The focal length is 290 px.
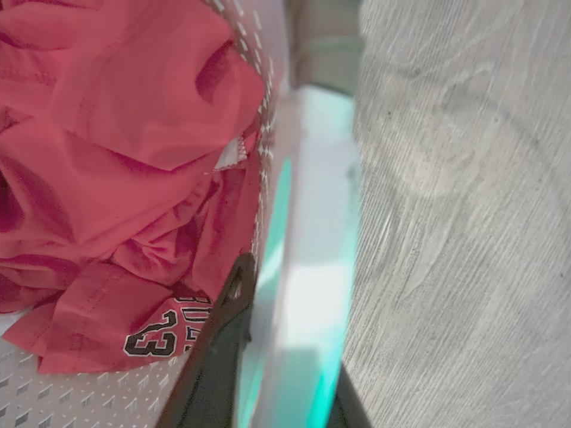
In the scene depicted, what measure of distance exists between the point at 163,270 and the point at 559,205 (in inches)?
10.56

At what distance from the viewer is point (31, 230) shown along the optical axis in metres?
0.155

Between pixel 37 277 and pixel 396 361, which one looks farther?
pixel 396 361

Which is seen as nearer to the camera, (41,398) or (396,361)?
(41,398)

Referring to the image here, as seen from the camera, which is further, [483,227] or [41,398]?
[483,227]

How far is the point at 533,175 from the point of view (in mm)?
198

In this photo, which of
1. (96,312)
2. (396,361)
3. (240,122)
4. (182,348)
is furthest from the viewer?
(396,361)

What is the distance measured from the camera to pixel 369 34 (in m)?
0.182

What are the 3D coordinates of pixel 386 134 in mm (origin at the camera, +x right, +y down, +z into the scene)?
(65, -52, 195)

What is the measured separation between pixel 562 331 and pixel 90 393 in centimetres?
33.1

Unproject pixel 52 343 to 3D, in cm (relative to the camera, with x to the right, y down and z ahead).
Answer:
(-14.5, 8.1, 16.7)

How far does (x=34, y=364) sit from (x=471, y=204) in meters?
0.305

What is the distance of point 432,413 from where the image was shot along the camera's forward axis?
0.248 metres

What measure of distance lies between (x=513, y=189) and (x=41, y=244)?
0.304 meters

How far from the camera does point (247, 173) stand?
18.5cm

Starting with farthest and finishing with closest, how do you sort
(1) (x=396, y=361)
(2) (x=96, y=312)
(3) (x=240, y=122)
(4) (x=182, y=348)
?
1. (1) (x=396, y=361)
2. (4) (x=182, y=348)
3. (2) (x=96, y=312)
4. (3) (x=240, y=122)

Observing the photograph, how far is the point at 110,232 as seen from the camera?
17.1cm

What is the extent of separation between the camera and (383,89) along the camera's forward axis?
18.9 cm

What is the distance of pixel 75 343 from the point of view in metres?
0.170

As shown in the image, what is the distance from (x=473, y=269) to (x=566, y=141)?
0.099 metres

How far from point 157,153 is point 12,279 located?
0.498 ft

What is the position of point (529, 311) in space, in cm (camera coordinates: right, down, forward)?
(17.6, 7.0, 22.0)

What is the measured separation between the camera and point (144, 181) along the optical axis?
0.153 m
